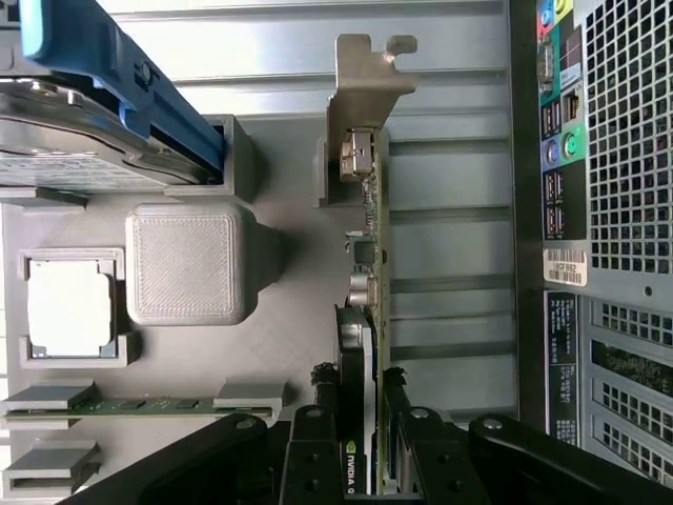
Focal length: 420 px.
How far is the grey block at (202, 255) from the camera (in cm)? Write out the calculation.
Actual size ≈ 2.8 cm
Edge pixels: (202, 204), (202, 324)
Size in the image = 324 − 204 = 120 px
Distance from the camera = focal length × actual size / size in the image = 420 × 2.8 / 120 = 9.8 cm
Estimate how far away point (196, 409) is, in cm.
21.6
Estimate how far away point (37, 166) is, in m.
0.15
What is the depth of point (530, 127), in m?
0.22
